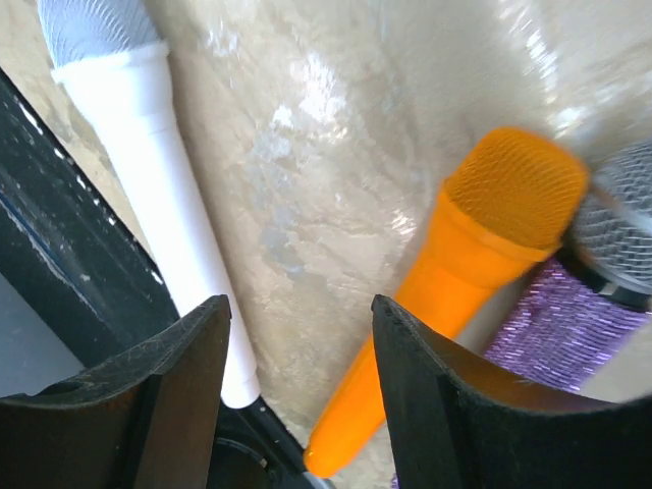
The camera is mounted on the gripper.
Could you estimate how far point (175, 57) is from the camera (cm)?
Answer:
roughly 20.8 centimetres
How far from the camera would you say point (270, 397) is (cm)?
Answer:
roughly 29.6 centimetres
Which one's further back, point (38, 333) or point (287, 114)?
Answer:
point (38, 333)
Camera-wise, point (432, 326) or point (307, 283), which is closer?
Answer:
point (432, 326)
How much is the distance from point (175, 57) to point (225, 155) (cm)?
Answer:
roughly 5.1 centimetres
